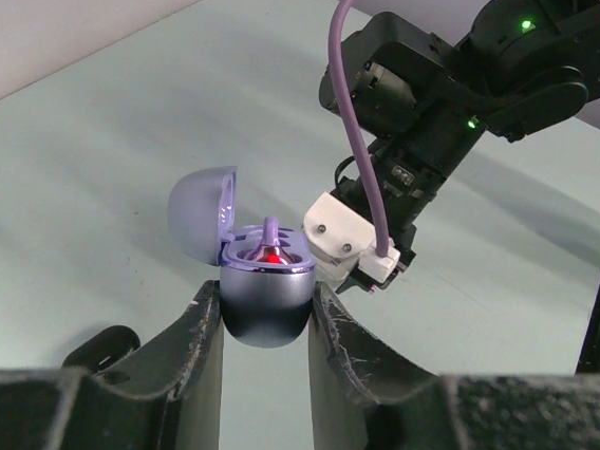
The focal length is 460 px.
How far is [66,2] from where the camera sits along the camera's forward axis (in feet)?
1.826

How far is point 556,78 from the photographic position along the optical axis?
28.0 centimetres

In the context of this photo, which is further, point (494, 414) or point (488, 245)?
point (488, 245)

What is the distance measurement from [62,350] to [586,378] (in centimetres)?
42.2

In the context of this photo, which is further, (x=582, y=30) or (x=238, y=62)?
(x=238, y=62)

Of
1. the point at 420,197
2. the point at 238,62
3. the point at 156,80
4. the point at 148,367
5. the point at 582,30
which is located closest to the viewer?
the point at 148,367

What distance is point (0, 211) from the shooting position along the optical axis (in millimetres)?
447

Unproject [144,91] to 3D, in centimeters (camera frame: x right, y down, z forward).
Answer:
(-20.8, -17.8, 59.6)

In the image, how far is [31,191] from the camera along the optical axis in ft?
1.540

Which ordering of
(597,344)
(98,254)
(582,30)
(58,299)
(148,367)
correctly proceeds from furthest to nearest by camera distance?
(597,344), (98,254), (58,299), (582,30), (148,367)

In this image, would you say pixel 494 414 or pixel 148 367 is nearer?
pixel 494 414

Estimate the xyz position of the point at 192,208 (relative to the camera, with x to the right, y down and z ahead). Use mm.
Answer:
(-29, -4, 120)

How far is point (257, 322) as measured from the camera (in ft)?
0.347

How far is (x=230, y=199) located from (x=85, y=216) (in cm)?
39.5

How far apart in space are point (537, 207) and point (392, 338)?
0.964 feet

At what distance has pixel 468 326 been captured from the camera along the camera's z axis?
470mm

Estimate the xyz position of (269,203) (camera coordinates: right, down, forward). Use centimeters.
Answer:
(-3.5, -2.5, 51.9)

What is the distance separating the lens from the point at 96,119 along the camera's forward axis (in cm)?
54.8

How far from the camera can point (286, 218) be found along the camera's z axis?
51.1 cm

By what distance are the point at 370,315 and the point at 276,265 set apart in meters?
0.354

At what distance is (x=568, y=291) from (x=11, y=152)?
648 mm

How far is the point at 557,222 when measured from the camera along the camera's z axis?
0.588m
